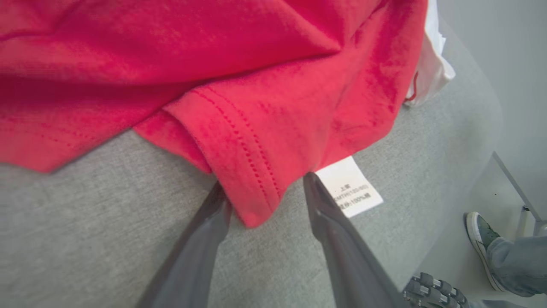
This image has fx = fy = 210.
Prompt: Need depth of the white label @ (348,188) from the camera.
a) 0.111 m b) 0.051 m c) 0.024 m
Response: a

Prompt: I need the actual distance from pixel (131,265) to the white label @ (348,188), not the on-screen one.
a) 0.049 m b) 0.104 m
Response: b

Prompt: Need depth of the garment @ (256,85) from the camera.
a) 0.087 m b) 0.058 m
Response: a

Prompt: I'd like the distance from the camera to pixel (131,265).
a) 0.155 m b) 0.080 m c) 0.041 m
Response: b

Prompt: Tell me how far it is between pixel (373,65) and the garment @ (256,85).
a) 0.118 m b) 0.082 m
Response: b

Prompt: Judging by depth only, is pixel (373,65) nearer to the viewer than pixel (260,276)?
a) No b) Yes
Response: a

